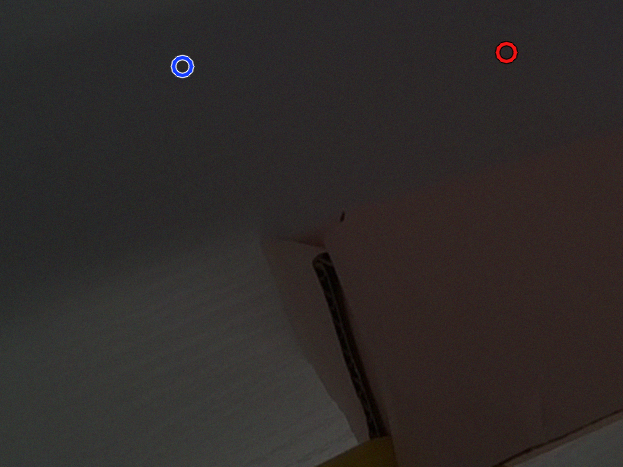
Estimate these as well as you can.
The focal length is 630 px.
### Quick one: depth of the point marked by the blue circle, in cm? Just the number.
18.1

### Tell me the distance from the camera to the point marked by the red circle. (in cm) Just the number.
19.4

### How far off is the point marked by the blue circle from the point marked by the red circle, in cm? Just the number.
9.9

